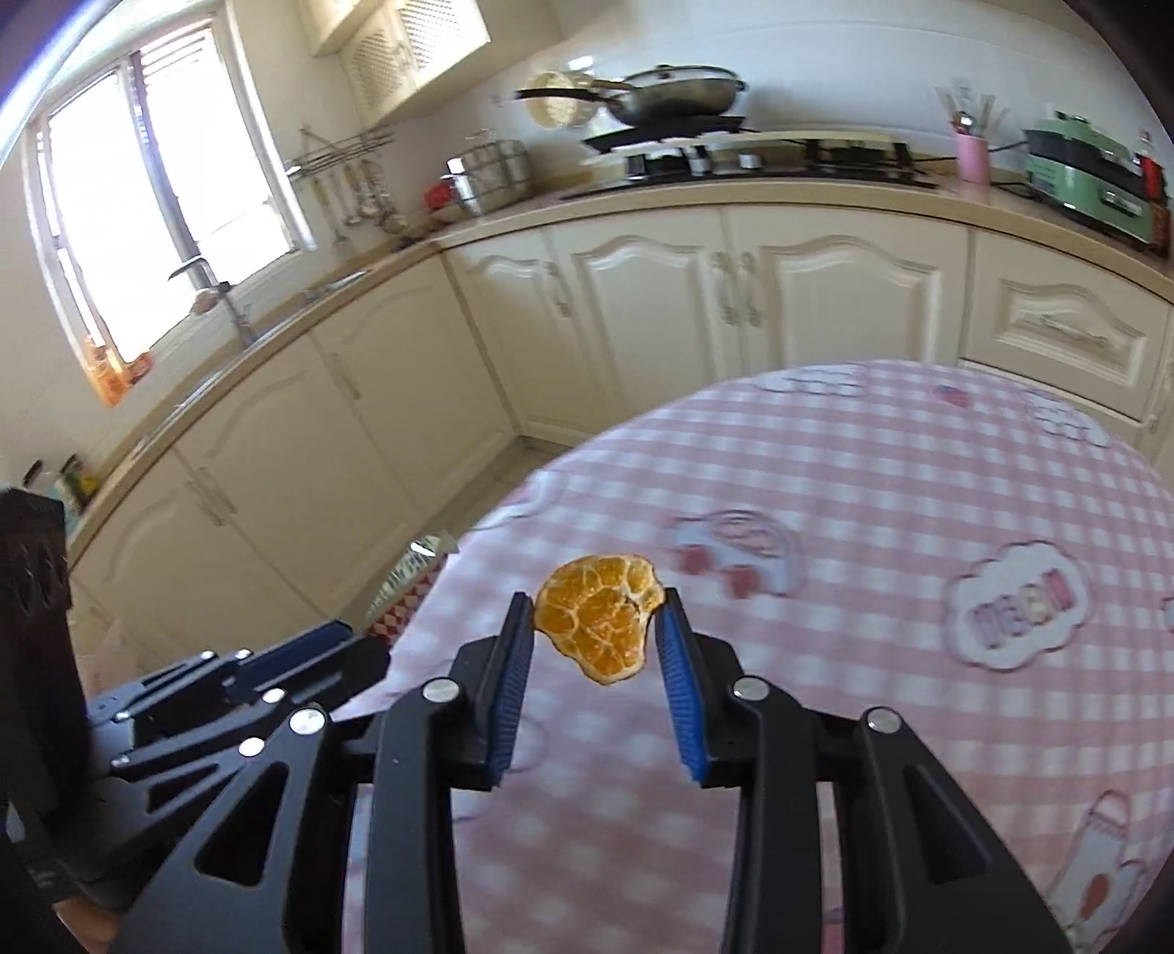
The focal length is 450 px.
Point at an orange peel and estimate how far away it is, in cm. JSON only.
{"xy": [599, 624], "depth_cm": 11.7}
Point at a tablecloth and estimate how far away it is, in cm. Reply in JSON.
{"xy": [881, 514], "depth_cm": 18.7}
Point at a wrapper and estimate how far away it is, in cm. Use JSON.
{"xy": [408, 588], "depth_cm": 14.4}
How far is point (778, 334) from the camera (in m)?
0.714
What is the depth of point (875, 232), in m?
0.482
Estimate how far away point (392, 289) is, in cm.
99.3
